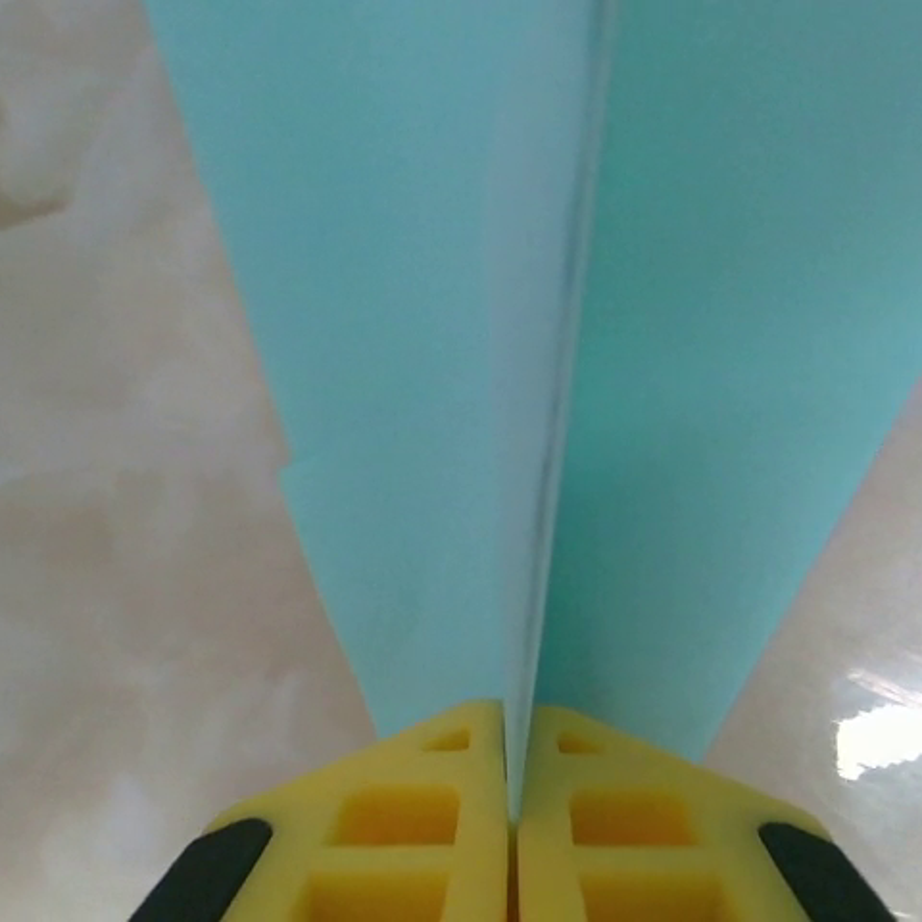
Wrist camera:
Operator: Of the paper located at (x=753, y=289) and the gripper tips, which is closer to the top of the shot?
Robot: The paper located at (x=753, y=289).
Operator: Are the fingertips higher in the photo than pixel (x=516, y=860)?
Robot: Yes.
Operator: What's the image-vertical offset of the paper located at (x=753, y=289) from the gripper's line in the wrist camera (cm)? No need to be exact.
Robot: 5 centimeters up.
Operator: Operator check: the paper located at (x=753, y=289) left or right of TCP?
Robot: Right.
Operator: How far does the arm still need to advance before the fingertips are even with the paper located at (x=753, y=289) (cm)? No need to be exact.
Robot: 2 centimeters.
